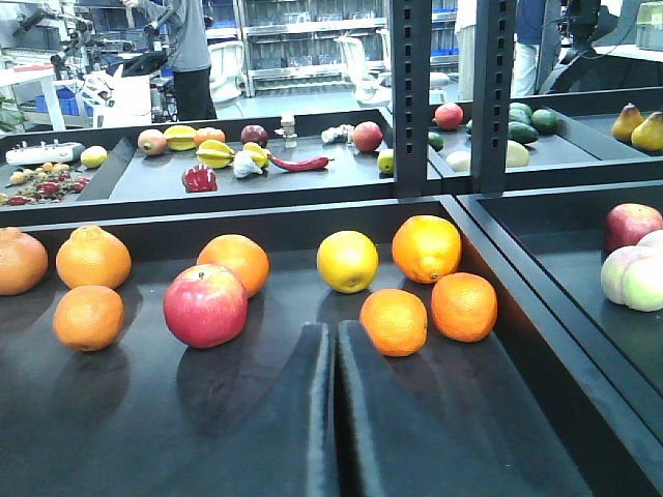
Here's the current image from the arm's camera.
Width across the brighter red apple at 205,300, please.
approx. 9.3 centimeters
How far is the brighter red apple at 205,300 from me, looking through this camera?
approx. 56.8 centimeters
